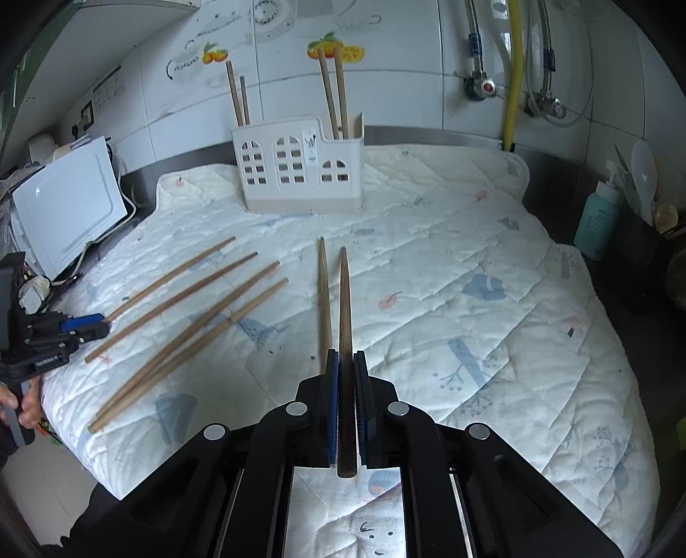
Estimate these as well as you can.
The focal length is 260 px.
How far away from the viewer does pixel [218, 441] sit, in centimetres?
It's about 6.2 centimetres away.

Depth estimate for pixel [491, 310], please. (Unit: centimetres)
20.1 centimetres.

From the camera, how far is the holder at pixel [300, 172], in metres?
Its depth is about 0.338 metres.

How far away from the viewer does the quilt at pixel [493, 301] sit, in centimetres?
20.9 centimetres, roughly.

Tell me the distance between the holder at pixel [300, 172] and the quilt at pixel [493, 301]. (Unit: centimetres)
Roughly 29.0 centimetres in a straight line.

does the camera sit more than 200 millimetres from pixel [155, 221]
Yep

